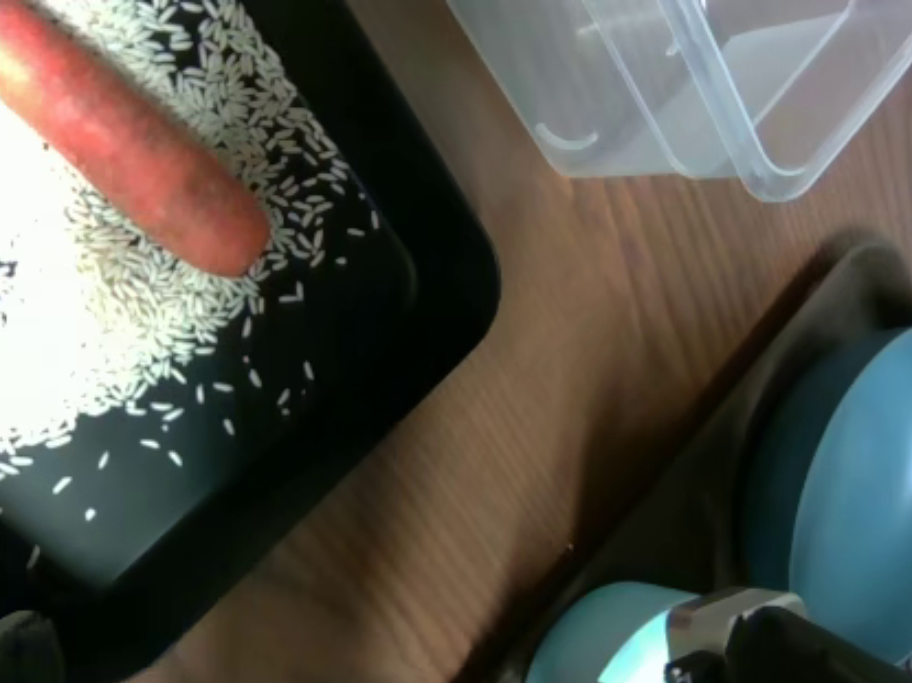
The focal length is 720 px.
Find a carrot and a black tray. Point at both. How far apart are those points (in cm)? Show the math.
Carrot: at (132, 150), depth ≈ 18.7 cm
Black tray: at (137, 569), depth ≈ 23.4 cm
Gap in the image plane ≈ 12.3 cm
Depth gap = 23.4 − 18.7 = 4.7 cm
Distance = √(gap in the image plane² + depth gap²) = √(12.3² + 4.7²) = 13.2 cm
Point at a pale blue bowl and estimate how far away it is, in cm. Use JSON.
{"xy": [873, 464], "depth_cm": 43.2}
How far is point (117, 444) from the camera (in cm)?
22.6
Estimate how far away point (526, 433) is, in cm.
31.0
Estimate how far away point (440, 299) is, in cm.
25.9
